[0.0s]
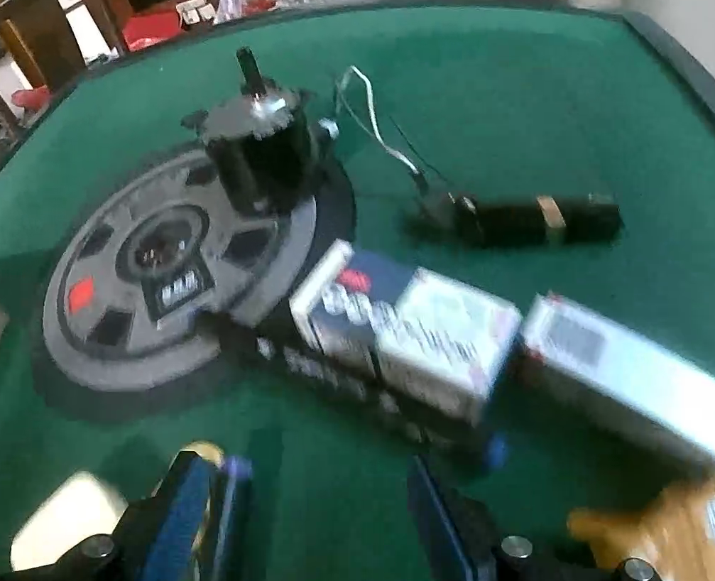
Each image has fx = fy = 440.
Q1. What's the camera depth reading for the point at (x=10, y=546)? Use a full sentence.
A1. Looking through the camera, the point at (x=10, y=546) is about 14.2 cm away.

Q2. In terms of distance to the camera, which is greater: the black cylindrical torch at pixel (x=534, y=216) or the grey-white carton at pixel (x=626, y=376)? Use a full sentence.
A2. Of the black cylindrical torch at pixel (x=534, y=216) and the grey-white carton at pixel (x=626, y=376), the one sitting further away is the black cylindrical torch.

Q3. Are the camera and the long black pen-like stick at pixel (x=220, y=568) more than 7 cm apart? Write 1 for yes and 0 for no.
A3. 1

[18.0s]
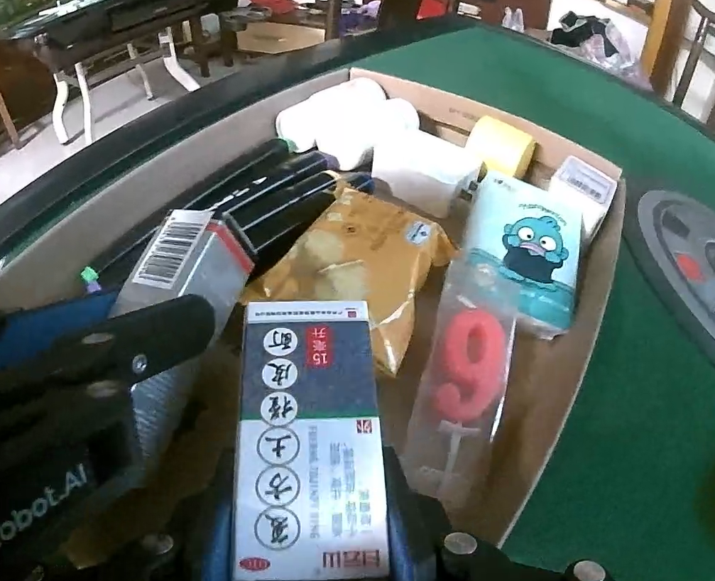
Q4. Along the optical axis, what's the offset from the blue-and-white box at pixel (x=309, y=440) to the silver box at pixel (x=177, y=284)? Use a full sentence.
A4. Taking the blue-and-white box at pixel (x=309, y=440) as the reference, the silver box at pixel (x=177, y=284) is farther away by 2.8 cm.

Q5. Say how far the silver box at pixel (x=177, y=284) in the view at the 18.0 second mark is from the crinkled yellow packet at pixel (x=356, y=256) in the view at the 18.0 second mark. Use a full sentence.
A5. A straight line from the silver box at pixel (x=177, y=284) in the view at the 18.0 second mark to the crinkled yellow packet at pixel (x=356, y=256) in the view at the 18.0 second mark would be 6.3 cm long.

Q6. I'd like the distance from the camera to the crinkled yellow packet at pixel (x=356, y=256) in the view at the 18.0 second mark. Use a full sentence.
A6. The camera depth at the crinkled yellow packet at pixel (x=356, y=256) in the view at the 18.0 second mark is 15.5 cm.

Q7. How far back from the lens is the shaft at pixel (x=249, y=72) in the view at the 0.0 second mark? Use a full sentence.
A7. The distance between the lens and the shaft at pixel (x=249, y=72) in the view at the 0.0 second mark is 20.3 cm.

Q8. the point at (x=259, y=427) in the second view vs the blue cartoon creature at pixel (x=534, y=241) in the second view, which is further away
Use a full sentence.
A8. When the point at (x=259, y=427) in the second view and the blue cartoon creature at pixel (x=534, y=241) in the second view are compared by camera distance, the farther is the blue cartoon creature at pixel (x=534, y=241) in the second view.

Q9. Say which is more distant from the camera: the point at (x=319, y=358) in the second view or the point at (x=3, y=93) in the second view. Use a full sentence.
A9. Of the point at (x=319, y=358) in the second view and the point at (x=3, y=93) in the second view, the more distant from the viewpoint is the point at (x=3, y=93) in the second view.

